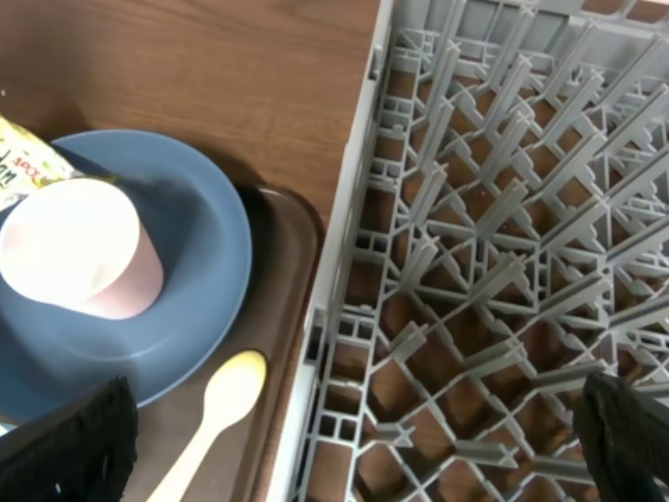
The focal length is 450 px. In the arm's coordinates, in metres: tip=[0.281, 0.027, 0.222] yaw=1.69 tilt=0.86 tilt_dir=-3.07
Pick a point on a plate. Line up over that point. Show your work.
Plate: pixel (25, 353)
Spot straight below the gripper: (329, 442)
Error right in the image ≈ -0.206 m
Error up in the image ≈ 0.051 m
Image right, in the arm's axes = (cos(yaw), sin(yaw)) = (cos(1.69), sin(1.69)) = (-0.119, 0.993)
Image up, in the arm's axes = (-sin(yaw), cos(yaw)) = (-0.993, -0.119)
Move = error right × image right + error up × image up = -0.206 × (-0.119, 0.993) + 0.051 × (-0.993, -0.119) = (-0.026, -0.211) m
New position = tip + move = (0.281, 0.027) + (-0.026, -0.211) = (0.255, -0.184) m
Length of the move = √((-0.026)² + (-0.211)²) = 0.213 m
Lined up before the move (within 0.02 m)? 0.213 ≥ 0.02, so no
